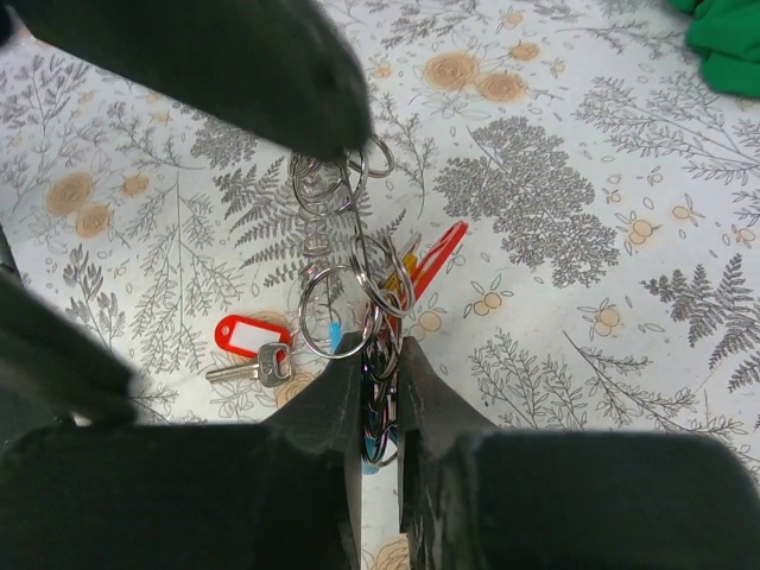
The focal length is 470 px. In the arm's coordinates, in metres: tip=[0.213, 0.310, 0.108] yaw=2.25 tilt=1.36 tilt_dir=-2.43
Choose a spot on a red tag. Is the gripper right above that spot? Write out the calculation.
Red tag: at (252, 336)
Where the gripper would land: (382, 348)
Offset right in the image ≈ -0.093 m
Offset up in the image ≈ 0.047 m
Image right, in the arm's axes = (cos(yaw), sin(yaw)) = (cos(2.25), sin(2.25)) = (-0.628, 0.778)
Image up, in the arm's axes = (-sin(yaw), cos(yaw)) = (-0.778, -0.628)
Move = offset right · image right + offset up · image up = -0.093 · (-0.628, 0.778) + 0.047 · (-0.778, -0.628) = (0.022, -0.102) m
New position = tip + move = (0.213, 0.310) + (0.022, -0.102) = (0.235, 0.208) m
Length of the move = √(0.022² + (-0.102)²) = 0.104 m
Lined up (within 0.02 m)? 0.104 ≥ 0.02, so no
